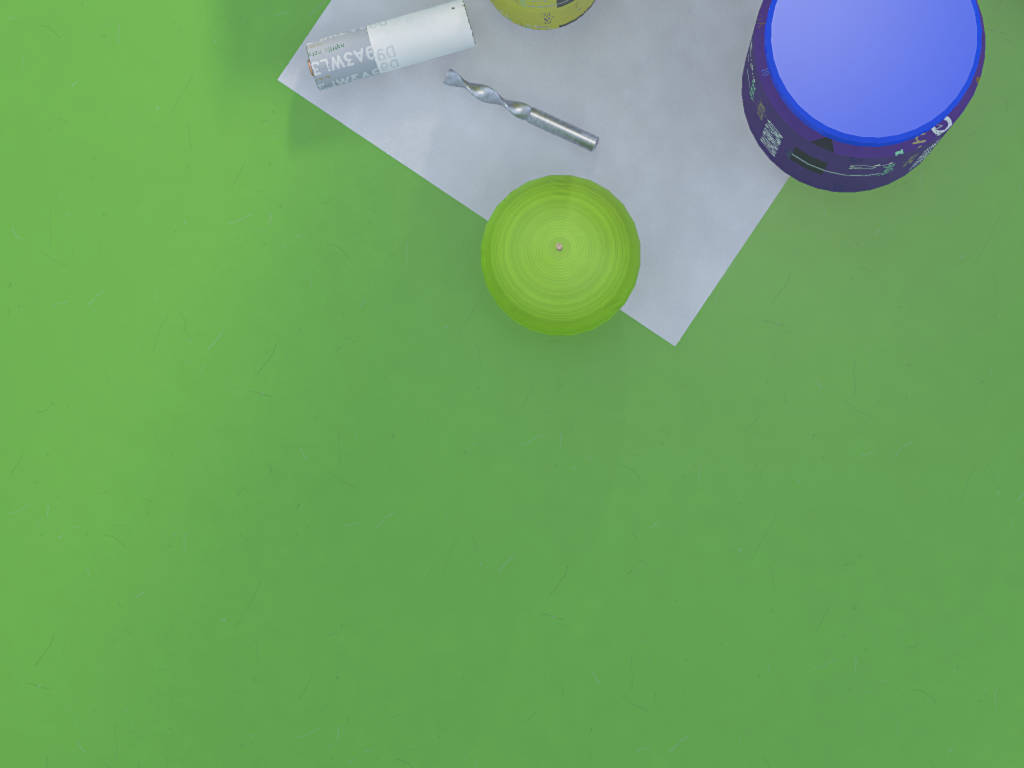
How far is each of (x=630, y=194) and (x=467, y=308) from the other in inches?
3.36

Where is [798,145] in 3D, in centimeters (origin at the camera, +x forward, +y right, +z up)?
(122.0, 11.4, 9.5)

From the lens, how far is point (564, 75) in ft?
4.344

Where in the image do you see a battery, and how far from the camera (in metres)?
(390, 45), 1.306 metres

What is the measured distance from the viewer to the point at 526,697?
4.303 ft

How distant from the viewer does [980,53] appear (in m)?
1.192

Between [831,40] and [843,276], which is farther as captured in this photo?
[843,276]

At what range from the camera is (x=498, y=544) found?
51.78 inches

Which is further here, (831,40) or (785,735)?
(785,735)

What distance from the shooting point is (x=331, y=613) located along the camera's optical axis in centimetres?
131.6

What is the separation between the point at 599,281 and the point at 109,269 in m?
0.219

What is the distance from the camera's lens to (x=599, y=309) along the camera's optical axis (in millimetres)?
1271

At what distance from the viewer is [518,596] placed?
1.314 meters

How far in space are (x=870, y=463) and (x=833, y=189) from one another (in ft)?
0.387

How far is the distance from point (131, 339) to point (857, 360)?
31.2cm

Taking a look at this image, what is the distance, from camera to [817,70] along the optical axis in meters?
1.176

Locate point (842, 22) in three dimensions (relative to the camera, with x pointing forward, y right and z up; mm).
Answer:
(1176, 126, 138)

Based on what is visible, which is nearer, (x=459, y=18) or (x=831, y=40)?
(x=831, y=40)
